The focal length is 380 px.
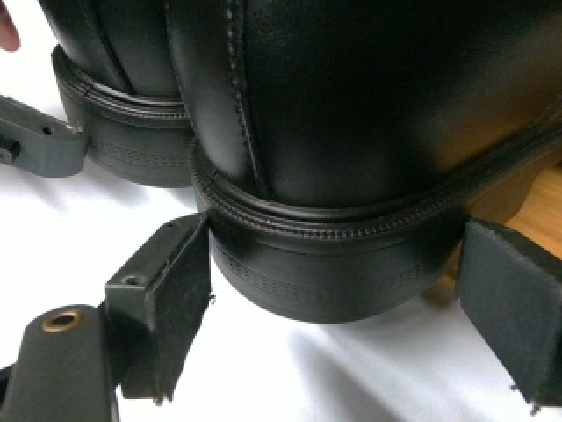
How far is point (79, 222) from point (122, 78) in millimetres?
96

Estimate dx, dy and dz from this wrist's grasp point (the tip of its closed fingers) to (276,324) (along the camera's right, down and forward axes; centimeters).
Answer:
(-1.5, 3.7, 3.6)

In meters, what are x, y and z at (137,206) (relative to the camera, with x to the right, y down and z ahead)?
(-0.072, -0.002, 0.196)

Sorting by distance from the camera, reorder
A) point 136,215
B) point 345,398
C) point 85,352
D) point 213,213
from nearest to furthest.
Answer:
point 85,352, point 213,213, point 345,398, point 136,215

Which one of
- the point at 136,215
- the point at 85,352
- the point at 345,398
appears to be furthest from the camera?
the point at 136,215

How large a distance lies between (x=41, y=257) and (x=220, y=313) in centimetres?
10.0

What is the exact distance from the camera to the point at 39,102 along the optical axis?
0.27 meters

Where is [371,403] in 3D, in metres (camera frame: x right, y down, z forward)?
(0.031, 0.065, 0.127)

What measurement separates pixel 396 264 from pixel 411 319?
0.07 metres

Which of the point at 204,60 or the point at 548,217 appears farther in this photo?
the point at 548,217

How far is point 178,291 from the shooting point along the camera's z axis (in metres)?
0.07

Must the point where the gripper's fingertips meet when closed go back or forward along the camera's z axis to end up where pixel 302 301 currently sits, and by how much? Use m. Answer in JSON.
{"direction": "back", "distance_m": 0.023}

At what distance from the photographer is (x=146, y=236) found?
18.4 centimetres

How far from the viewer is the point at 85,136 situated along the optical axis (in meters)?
0.14

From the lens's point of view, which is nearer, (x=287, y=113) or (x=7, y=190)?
(x=287, y=113)

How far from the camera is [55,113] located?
0.841 feet

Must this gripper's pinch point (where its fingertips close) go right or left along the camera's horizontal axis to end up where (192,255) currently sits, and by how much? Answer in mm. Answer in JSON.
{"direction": "left", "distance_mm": 32}

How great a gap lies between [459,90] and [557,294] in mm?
39

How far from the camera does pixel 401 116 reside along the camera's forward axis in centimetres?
7.0

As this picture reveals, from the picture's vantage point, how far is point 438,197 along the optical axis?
0.08 metres

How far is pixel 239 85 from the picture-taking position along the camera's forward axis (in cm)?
6.0

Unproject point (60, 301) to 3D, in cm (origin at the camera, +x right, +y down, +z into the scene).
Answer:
(-9.8, 4.0, 17.3)

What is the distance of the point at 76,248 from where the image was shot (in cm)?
18.8

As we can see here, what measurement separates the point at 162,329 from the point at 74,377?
1.9 cm

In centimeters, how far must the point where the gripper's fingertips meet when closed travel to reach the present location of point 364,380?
5.8

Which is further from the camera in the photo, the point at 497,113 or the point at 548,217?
the point at 548,217
